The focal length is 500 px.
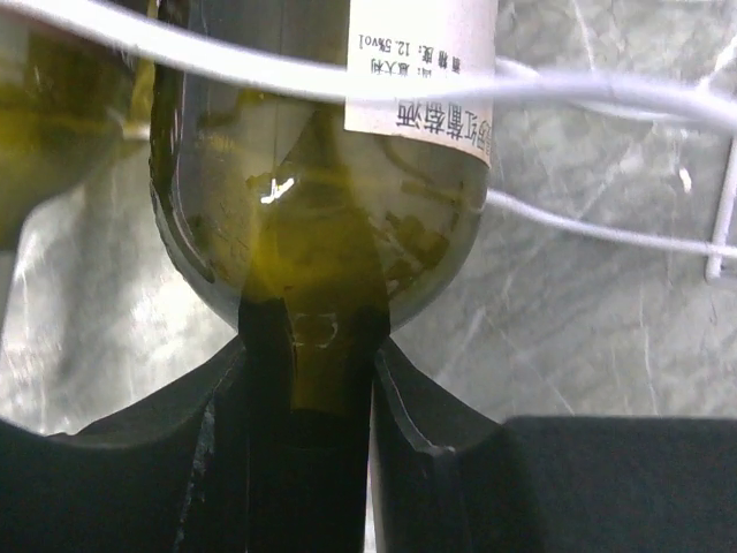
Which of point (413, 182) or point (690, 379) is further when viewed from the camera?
point (690, 379)

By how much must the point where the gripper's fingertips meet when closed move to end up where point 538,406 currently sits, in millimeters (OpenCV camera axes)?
(76, 28, 33)

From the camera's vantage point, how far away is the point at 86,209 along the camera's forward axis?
171 millimetres

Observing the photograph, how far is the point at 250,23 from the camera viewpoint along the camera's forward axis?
0.091 metres

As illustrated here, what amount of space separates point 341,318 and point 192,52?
0.060 m

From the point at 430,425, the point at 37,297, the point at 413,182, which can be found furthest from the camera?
the point at 37,297

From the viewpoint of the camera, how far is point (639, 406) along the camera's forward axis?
0.601 ft

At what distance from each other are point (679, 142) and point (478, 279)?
0.277 feet

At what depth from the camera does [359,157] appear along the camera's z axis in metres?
0.094

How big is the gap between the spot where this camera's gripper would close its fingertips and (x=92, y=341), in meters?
0.087

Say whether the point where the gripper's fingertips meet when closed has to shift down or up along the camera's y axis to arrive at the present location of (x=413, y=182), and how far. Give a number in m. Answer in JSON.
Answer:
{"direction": "up", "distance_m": 0.036}

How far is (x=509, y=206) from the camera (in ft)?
0.584

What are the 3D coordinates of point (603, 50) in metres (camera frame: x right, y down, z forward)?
(0.081, -0.078, 0.177)

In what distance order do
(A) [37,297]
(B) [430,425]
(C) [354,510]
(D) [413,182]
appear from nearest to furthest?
1. (B) [430,425]
2. (D) [413,182]
3. (C) [354,510]
4. (A) [37,297]

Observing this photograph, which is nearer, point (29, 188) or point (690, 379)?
point (29, 188)

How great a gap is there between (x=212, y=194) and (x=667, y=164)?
0.524ft

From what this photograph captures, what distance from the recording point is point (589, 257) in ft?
0.591

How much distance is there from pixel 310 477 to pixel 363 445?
0.015 meters

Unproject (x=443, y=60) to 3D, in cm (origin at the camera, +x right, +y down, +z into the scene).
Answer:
(1.5, -4.2, 9.8)

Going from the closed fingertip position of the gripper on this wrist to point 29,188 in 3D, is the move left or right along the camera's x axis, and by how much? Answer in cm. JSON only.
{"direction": "left", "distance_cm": 7.3}

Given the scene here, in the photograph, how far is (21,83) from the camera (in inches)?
4.32

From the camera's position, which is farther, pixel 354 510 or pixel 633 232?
pixel 633 232

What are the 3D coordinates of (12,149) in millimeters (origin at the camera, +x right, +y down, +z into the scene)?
(-87, -31, 116)

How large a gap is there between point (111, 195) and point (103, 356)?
0.190 ft

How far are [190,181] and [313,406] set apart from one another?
0.055 m

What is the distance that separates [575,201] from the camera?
17.9 cm

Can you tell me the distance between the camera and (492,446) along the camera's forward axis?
0.132ft
